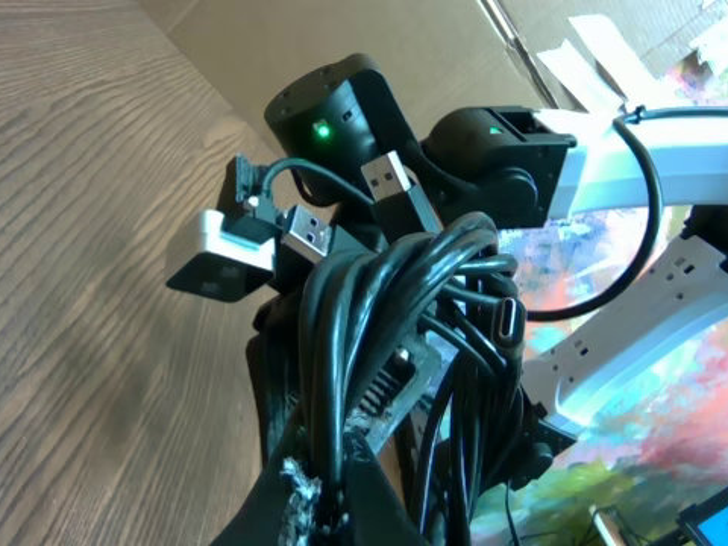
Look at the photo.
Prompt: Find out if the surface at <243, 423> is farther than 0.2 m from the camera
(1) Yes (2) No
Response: 1

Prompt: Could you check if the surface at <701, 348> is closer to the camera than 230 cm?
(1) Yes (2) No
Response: 1

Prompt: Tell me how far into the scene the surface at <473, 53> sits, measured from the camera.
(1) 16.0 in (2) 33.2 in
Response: 2

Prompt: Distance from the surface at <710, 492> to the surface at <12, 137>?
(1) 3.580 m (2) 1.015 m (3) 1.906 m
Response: 3

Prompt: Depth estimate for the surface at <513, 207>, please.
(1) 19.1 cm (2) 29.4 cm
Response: 2

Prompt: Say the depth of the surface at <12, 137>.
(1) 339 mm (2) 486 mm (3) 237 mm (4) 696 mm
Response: 1

